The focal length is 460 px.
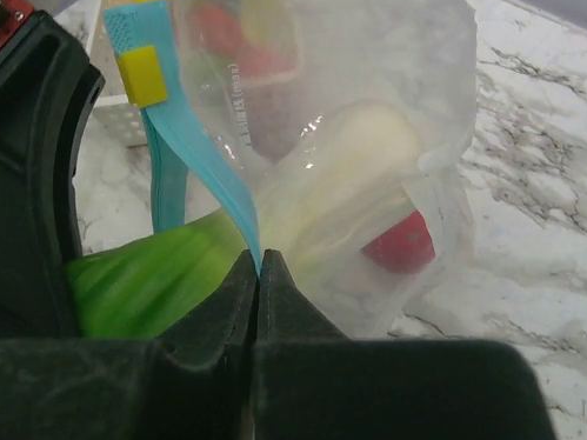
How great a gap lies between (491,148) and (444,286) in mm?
146

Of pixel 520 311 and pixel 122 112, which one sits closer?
pixel 520 311

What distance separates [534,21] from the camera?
498 millimetres

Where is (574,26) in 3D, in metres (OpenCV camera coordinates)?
(0.302, -0.208, 0.490)

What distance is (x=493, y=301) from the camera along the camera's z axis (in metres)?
0.371

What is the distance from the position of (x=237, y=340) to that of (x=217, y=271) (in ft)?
0.248

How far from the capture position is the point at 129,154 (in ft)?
1.559

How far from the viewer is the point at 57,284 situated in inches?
5.43

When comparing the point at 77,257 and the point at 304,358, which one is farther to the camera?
the point at 77,257

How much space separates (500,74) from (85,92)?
438 mm

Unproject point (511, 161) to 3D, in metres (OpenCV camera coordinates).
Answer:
(0.200, -0.054, 0.425)

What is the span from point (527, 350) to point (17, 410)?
384 mm

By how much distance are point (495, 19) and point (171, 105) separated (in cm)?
50.8

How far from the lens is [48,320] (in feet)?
0.456

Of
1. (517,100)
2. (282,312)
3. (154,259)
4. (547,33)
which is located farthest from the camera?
(547,33)

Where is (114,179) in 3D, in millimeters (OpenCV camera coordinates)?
(-182, -41, 464)

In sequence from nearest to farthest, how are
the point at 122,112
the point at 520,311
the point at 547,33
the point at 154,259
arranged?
the point at 154,259 → the point at 520,311 → the point at 122,112 → the point at 547,33

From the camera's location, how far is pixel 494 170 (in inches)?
16.66

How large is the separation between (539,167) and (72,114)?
400mm

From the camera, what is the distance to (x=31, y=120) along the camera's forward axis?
0.405 ft

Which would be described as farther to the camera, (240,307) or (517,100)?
(517,100)

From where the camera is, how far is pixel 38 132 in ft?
0.399

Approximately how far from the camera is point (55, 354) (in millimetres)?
35
